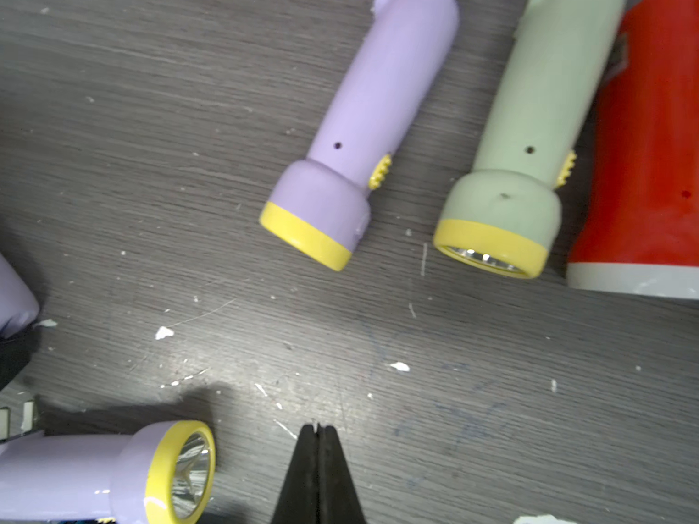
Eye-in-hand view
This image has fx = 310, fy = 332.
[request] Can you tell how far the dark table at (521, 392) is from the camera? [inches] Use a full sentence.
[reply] The estimated depth of the dark table at (521, 392) from the camera is 6.8 in.
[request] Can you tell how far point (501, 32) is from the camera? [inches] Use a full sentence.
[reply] The estimated depth of point (501, 32) from the camera is 6.4 in.
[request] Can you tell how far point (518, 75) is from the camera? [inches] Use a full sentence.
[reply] The estimated depth of point (518, 75) from the camera is 5.2 in.
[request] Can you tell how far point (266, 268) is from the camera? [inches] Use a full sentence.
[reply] The estimated depth of point (266, 268) from the camera is 6.7 in.
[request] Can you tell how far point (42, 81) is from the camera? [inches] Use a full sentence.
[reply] The estimated depth of point (42, 81) from the camera is 6.5 in.
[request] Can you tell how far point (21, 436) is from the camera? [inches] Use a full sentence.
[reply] The estimated depth of point (21, 436) from the camera is 6.4 in.
